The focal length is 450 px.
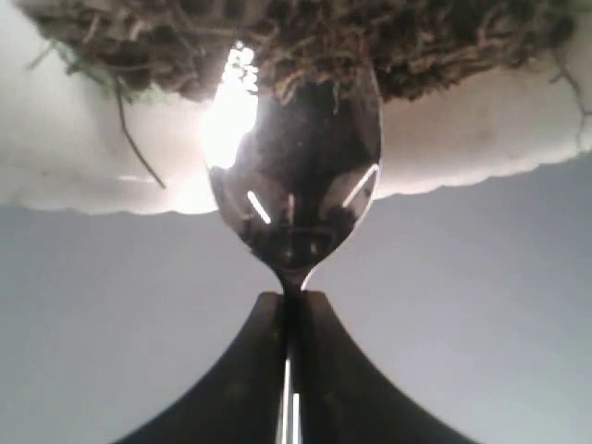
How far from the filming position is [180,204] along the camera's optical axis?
137 mm

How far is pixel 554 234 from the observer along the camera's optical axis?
59.9 cm

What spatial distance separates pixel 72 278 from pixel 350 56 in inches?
21.84

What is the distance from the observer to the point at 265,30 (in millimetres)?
99

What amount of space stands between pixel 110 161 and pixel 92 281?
0.500 m

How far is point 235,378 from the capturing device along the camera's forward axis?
0.076 meters

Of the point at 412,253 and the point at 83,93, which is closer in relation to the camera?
the point at 83,93

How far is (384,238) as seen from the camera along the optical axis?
1.951ft

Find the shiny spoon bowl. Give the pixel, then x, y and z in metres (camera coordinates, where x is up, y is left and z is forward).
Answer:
[294,186], at (0.004, 0.000, 0.108)

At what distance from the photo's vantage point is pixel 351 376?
0.077 metres

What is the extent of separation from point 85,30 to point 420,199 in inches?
21.60

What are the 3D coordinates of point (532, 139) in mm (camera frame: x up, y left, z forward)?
(14, -52, 101)

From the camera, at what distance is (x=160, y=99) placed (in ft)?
0.413

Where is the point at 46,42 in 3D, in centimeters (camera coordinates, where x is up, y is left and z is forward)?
(3.4, 5.3, 9.8)

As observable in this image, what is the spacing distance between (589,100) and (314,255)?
65 mm

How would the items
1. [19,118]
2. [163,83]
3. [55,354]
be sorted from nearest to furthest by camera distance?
[19,118]
[163,83]
[55,354]

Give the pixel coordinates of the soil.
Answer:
(416, 47)

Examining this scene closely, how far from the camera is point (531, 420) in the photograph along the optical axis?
571mm

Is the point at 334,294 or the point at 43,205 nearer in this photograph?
the point at 43,205
